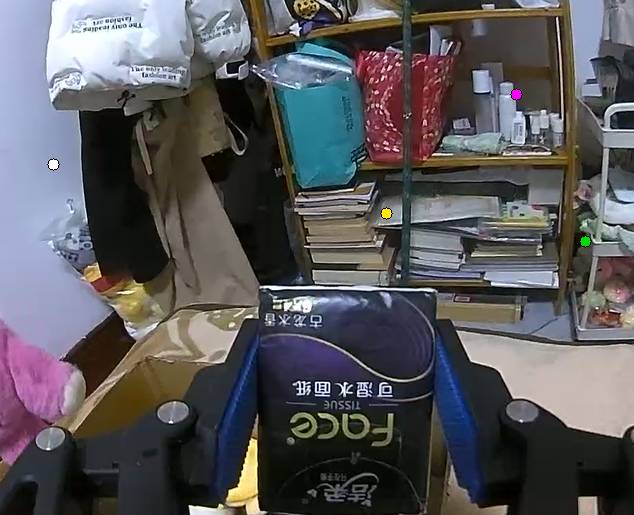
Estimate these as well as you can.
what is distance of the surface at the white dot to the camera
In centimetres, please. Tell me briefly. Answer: 102.5 centimetres or so.
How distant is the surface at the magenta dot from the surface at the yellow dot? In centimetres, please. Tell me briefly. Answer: approx 46.5 centimetres
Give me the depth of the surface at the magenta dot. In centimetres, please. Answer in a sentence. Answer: The surface at the magenta dot sits about 96.1 centimetres away.
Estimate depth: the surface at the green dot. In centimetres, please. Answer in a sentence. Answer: It's roughly 104.0 centimetres from the lens.
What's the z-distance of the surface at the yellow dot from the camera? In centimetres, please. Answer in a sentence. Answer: It's about 104.1 centimetres away.
